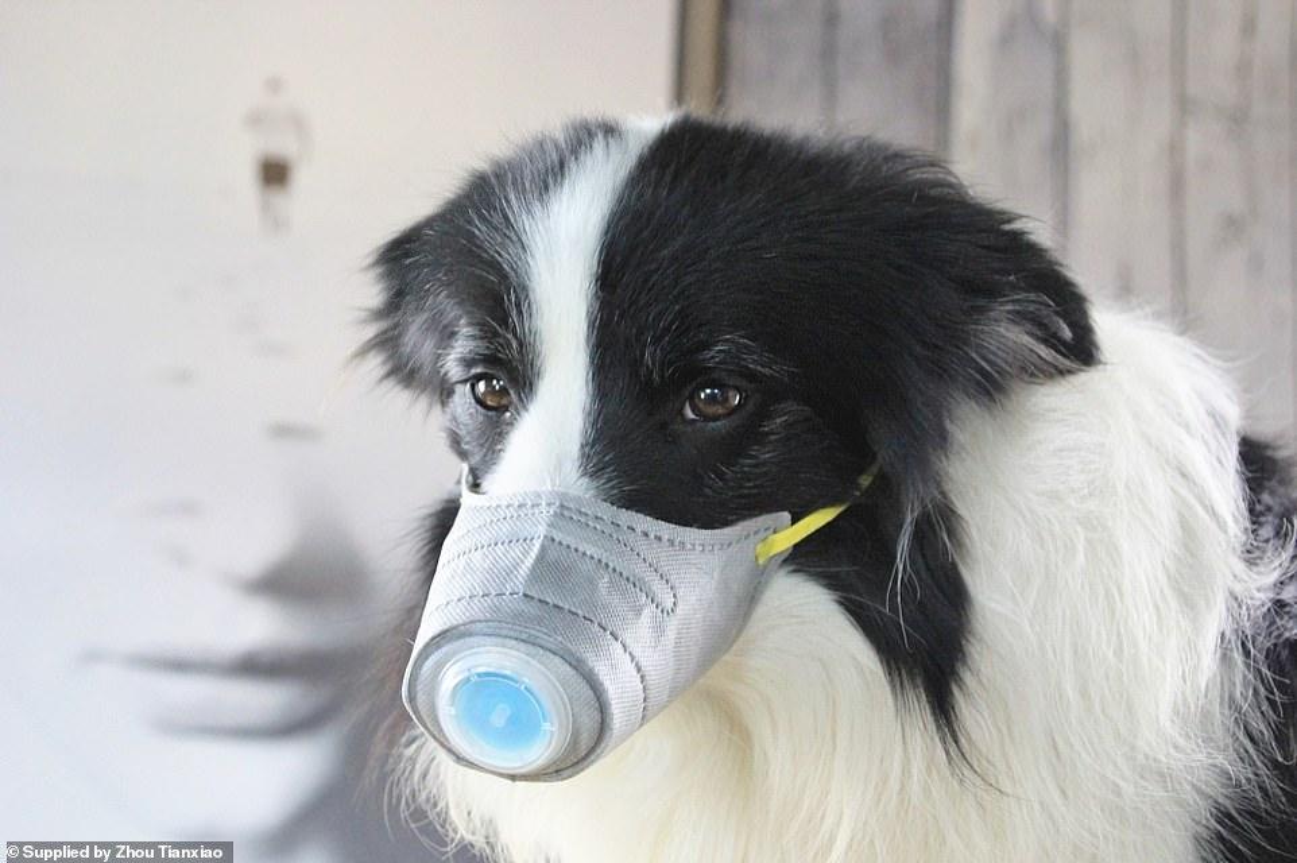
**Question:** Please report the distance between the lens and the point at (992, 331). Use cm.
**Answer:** 63.2

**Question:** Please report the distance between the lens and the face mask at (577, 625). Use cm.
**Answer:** 55.8

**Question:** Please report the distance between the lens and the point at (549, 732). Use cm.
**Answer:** 55.9

